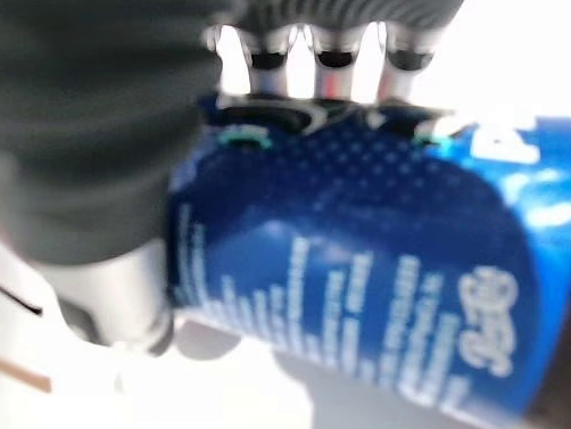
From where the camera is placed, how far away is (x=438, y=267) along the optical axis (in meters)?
0.07

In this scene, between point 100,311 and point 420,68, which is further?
point 420,68

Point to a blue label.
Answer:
[386, 272]

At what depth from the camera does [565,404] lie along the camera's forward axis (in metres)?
0.06

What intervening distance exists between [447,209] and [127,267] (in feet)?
0.21

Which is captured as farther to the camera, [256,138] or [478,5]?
[478,5]

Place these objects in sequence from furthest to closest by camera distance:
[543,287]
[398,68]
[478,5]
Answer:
[478,5] → [398,68] → [543,287]

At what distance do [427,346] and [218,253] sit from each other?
1.88 inches

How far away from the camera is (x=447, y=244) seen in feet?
0.23

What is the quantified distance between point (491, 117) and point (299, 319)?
0.06 meters

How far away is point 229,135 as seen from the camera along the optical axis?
9.2 cm

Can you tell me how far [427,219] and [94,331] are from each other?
0.07 metres

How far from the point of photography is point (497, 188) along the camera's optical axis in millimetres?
74

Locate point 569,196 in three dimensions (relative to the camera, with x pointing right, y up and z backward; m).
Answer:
(0.053, 0.003, -0.068)

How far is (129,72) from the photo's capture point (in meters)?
0.05

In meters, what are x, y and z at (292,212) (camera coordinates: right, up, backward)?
(0.002, 0.000, -0.074)

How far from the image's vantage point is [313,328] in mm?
77

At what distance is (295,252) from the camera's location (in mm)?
73
